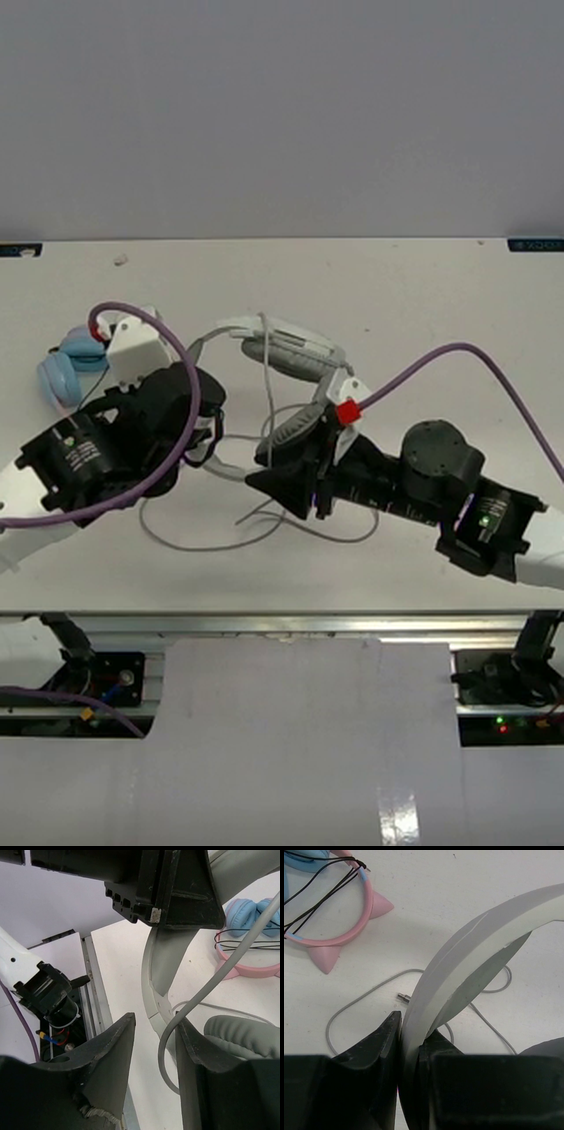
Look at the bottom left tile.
Would the hand remain short of the headband at x=152, y=990 following a 4 centimeters forward move along its axis? True or false?

False

I need to line up with the headband at x=152, y=990. How far sideways?

I'd say 0.3 centimeters to the left.

